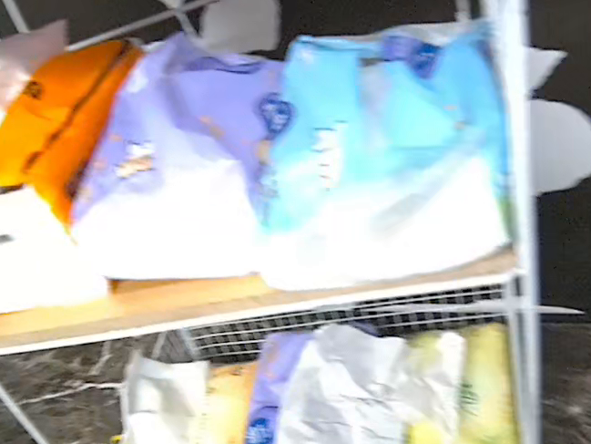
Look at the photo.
how far is the spot at pixel 143,144 from the spot at pixel 147,243 in real life
(A) 1.8 inches
(B) 0.8 inches
(C) 0.4 inches
Answer: (A)
how far is the spot at pixel 502,129 from the spot at pixel 583,43 in real life
(A) 9.6 inches
(B) 4.5 inches
Answer: (A)
how far is the spot at pixel 484,402 from the spot at pixel 0,183 in real life
(A) 13.0 inches
(B) 6.2 inches
(C) 27.4 inches
Answer: (A)
What's the distance from my viewpoint to the spot at pixel 143,144?
(A) 11.7 inches
(B) 22.1 inches
(C) 6.1 inches
Answer: (A)
How much distance separates the camera from the spot at pixel 502,129?
(A) 18.4 inches
(B) 2.3 inches
(C) 4.6 inches
(D) 9.2 inches
Answer: (D)
Say the depth of the spot at pixel 422,358.
(A) 4.0 inches
(B) 17.7 inches
(C) 1.9 inches
(D) 8.4 inches
Answer: (B)
